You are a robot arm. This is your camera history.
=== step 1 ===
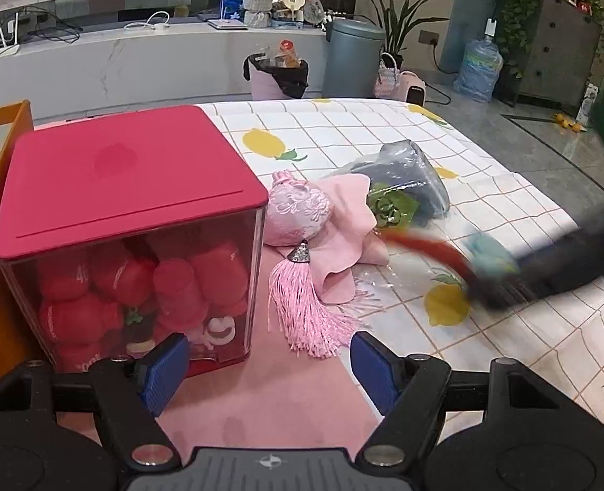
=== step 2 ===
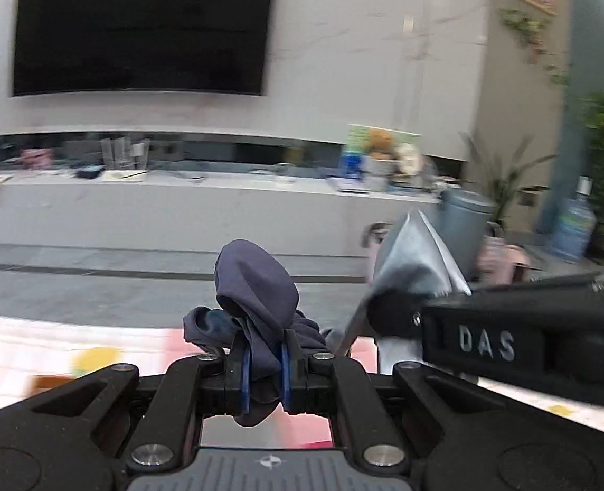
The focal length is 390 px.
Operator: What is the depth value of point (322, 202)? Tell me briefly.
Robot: Looks like 1.692 m.
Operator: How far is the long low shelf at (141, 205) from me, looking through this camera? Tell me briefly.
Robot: Somewhere near 1.534 m.
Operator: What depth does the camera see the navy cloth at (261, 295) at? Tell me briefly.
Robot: The camera is 0.141 m from the navy cloth at (261, 295).
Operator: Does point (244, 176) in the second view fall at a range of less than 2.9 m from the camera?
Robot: Yes
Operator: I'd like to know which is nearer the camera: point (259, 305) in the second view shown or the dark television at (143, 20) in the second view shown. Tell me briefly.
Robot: Point (259, 305) in the second view shown is closer to the camera.
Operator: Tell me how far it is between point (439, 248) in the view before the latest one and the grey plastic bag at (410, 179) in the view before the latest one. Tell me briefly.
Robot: Just about 0.102 m.
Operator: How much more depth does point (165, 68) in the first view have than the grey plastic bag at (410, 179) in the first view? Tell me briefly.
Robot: 1.084 m behind.
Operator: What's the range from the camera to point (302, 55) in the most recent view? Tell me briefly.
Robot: Roughly 1.653 m from the viewpoint.
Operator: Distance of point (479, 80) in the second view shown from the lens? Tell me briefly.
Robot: Point (479, 80) in the second view shown sits about 1.873 m away.
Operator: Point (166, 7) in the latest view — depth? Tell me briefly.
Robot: Depth: 1.356 m.
